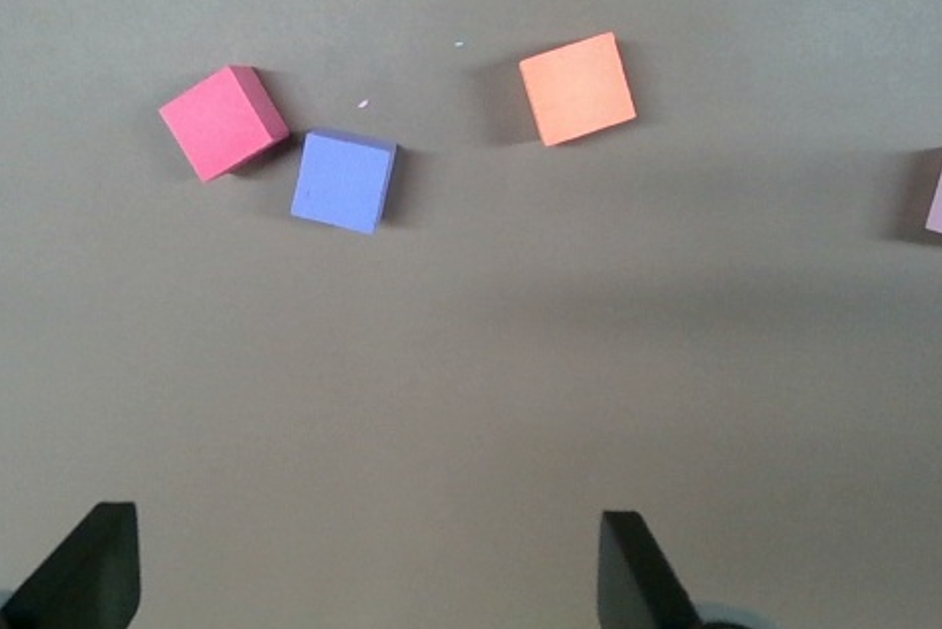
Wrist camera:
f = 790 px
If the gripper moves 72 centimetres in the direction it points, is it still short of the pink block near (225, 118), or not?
no
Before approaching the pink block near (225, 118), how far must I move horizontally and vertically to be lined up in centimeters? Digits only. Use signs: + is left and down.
12.5, -12.2
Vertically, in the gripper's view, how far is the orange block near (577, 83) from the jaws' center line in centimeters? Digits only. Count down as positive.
-14.3
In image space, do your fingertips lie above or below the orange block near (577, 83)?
below
